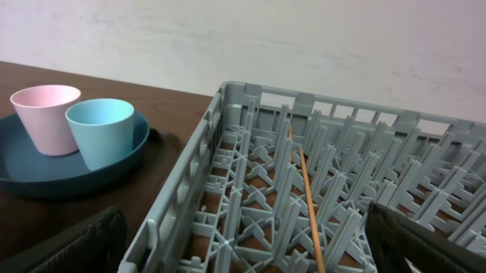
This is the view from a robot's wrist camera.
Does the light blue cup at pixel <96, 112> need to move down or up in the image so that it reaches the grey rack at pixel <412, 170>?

Down.

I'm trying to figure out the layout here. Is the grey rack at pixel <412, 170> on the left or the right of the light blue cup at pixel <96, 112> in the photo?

Right.

